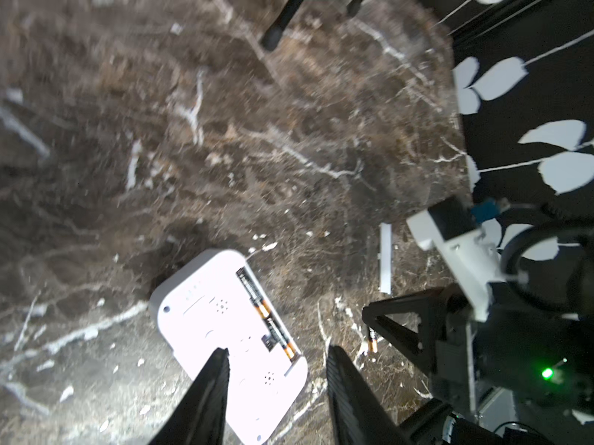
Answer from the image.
If the image were flipped left-to-right, on which side of the alarm at (218, 320) would the white cover strip at (385, 258) be, right or left? Left
A crop window is centered on the alarm at (218, 320). To re-center it on the white cover strip at (385, 258), which way should it slide, left or right? Right
In a depth image where larger numbers mean farther from the camera, which would have the smaller value, the alarm at (218, 320) or the white cover strip at (385, 258)? The alarm
If a robot cleared objects in order of distance from the camera, farthest first, would the alarm at (218, 320) be cleared before the white cover strip at (385, 258)? No
